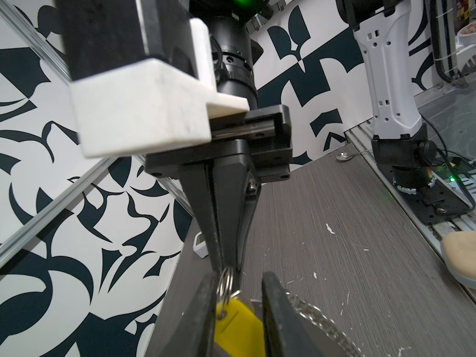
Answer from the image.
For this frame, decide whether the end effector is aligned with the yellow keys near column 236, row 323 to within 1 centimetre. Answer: no
